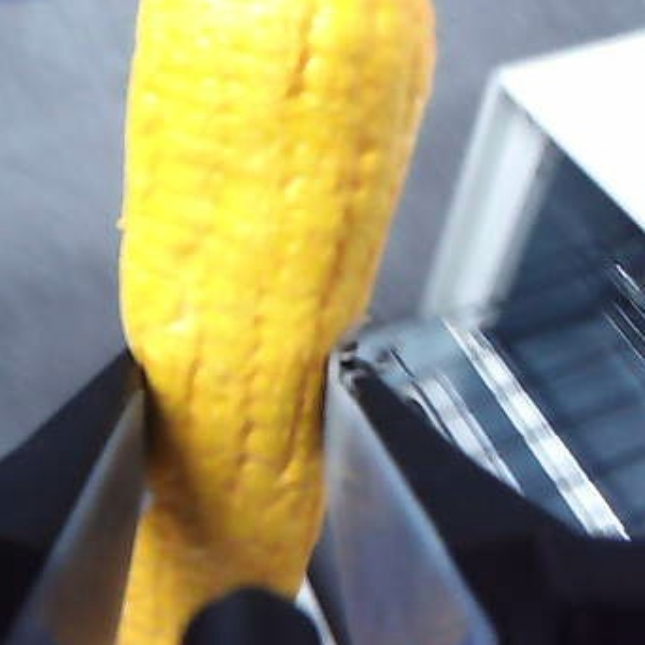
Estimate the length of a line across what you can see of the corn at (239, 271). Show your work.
Real size ≈ 3.5 cm
Endpoints: (119, 256), (370, 289)
Apparent size = √((370 − 119)² + (289 − 256)²) = 253 px
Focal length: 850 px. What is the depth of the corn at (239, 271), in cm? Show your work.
Distance = focal length × real size ÷ apparent size = 850 × 3.5 ÷ 253 = 11.8 cm
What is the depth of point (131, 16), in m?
0.714
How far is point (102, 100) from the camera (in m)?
0.637
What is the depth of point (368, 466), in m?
0.092
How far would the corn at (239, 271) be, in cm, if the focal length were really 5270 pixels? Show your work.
Distance = focal length × real size ÷ apparent size = 5270 × 3.5 ÷ 253 = 72.9 cm
